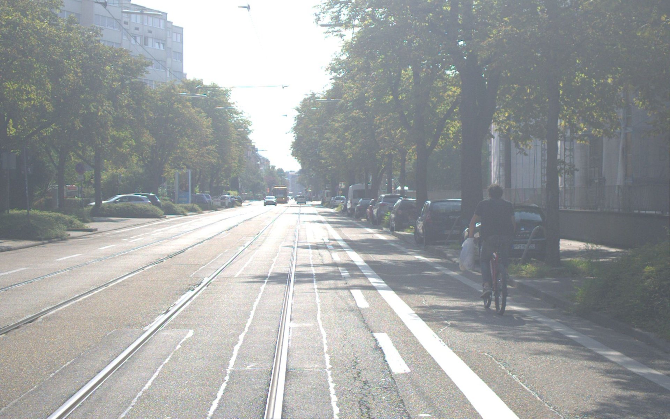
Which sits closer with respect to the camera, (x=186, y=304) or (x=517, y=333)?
(x=517, y=333)

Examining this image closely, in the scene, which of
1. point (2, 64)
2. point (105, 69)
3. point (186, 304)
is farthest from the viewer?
point (105, 69)

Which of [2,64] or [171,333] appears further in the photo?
[2,64]

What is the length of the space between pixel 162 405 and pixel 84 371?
1.74m

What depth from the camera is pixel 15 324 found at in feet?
44.8

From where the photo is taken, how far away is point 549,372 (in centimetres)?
1053

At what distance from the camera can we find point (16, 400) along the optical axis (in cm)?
881

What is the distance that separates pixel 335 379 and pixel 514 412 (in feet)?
6.22

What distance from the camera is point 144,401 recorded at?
28.8 ft

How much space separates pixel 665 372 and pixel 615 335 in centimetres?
311

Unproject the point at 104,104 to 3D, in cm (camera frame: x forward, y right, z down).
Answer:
(5138, -980, -430)

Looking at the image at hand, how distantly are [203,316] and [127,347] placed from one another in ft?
10.0

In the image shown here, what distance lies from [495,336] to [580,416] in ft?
15.1

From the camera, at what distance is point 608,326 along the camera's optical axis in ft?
49.0

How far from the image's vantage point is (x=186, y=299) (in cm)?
1705

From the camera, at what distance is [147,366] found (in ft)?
34.5

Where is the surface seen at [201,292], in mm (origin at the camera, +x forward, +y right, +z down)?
(18714, -2049, 1349)

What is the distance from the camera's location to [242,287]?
19.4 metres

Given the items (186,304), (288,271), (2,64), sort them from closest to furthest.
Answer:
(186,304)
(288,271)
(2,64)

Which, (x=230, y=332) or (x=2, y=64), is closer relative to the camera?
(x=230, y=332)

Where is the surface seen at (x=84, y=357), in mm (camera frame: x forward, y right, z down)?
(11012, -2285, 1391)

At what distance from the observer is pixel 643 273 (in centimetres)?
1509

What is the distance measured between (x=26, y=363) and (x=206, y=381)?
1.86 m
